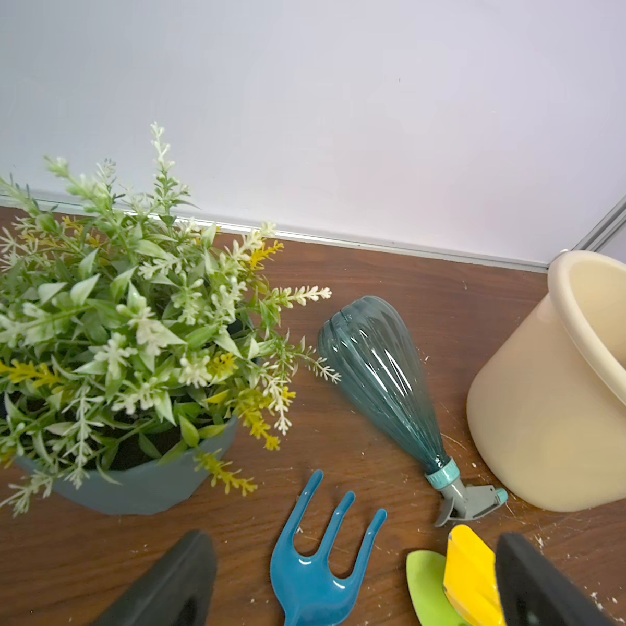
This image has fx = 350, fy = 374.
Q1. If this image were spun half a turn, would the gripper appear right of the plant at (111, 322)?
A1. No.

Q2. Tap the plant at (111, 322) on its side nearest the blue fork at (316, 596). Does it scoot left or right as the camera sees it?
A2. Left.

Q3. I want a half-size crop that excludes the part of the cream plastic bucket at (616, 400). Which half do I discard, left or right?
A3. Right.

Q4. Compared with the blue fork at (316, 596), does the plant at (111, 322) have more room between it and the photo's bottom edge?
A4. Yes.

